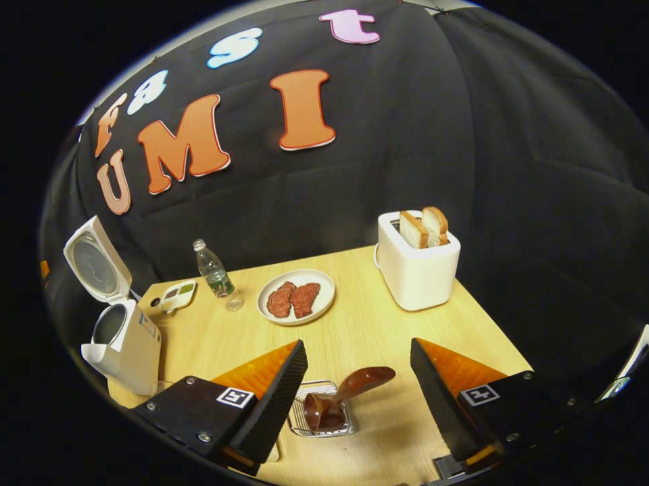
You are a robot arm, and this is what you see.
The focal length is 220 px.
Next, the distance between the white toaster @ (415, 266) and point (248, 192). (in metres) No need to be exact. Digits only.
Answer: 0.53
Taking 0.46 metres as the threshold, is the small dish @ (178, 293) beyond it from the camera? Answer yes or no.
Answer: yes
am i right that the wooden table @ (368, 324) is further from camera than the white toaster @ (415, 266)
Answer yes or no.
Answer: yes
Point (259, 261) — depth? (in metres) No need to be exact. Digits only.
Answer: 0.75
What is the depth value of point (412, 254)? (in metres) No need to be exact. Digits only.
Answer: 0.33
I'm checking: point (202, 196) further than 0.8 metres from the camera? Answer yes or no.
Answer: no
Camera-to-point (424, 161) range? (in metres) No need to be exact. Digits only.
Answer: 0.59
